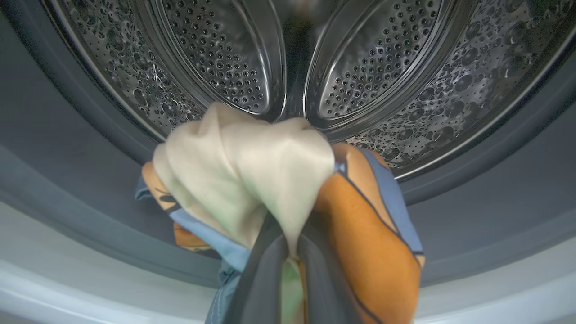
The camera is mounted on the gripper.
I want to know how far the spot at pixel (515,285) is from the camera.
13.6 cm

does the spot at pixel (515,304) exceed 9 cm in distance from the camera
yes

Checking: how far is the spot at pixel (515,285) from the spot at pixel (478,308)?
2.9 cm

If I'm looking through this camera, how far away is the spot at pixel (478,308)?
14.3 cm

